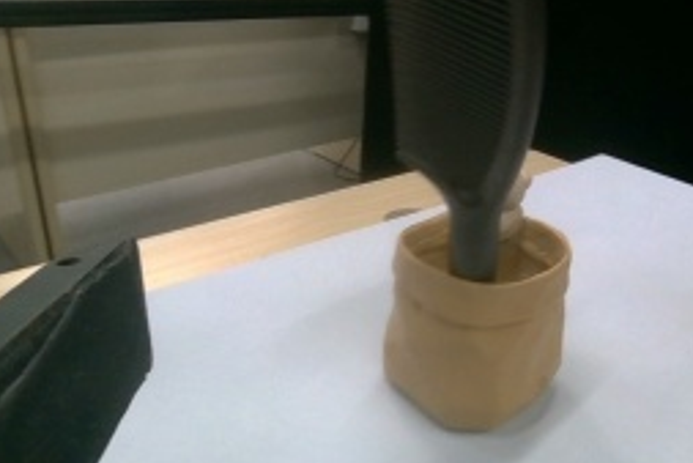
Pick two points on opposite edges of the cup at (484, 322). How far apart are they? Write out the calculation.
True size ~ 7.4 cm
Endpoints: (392, 313), (561, 330)
Apparent size = sqrt((561 - 392)**2 + (330 - 313)**2) = 170 px
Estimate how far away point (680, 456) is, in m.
0.255
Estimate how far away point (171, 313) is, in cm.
32.2
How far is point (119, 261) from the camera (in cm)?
8.5
